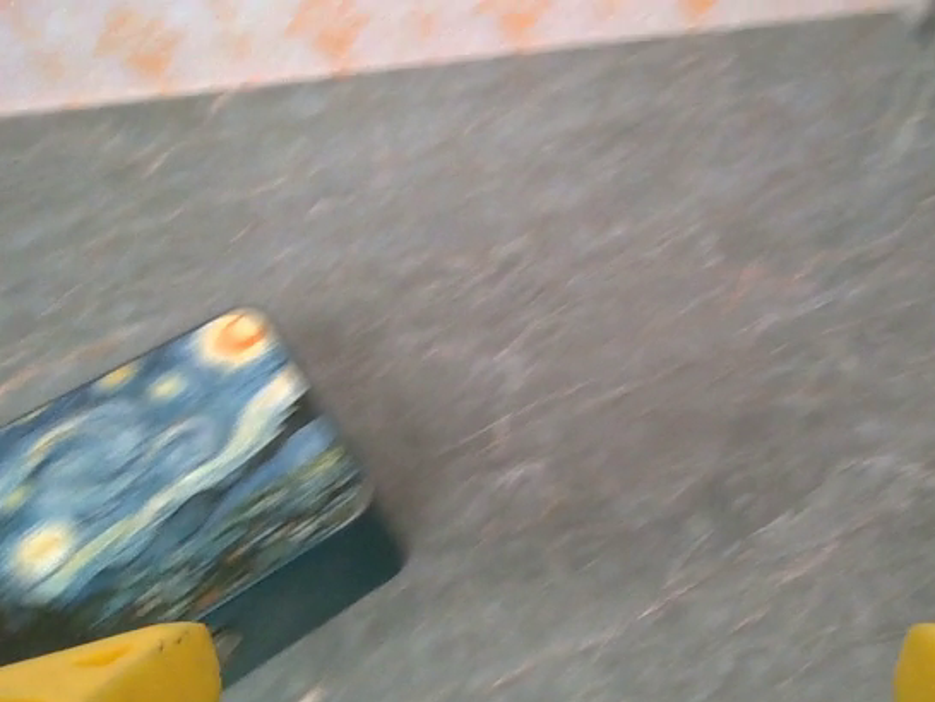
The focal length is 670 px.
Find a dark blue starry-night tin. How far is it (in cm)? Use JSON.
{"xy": [173, 497], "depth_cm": 26.0}
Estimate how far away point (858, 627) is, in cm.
29.6
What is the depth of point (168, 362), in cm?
29.3
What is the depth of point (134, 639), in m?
0.085
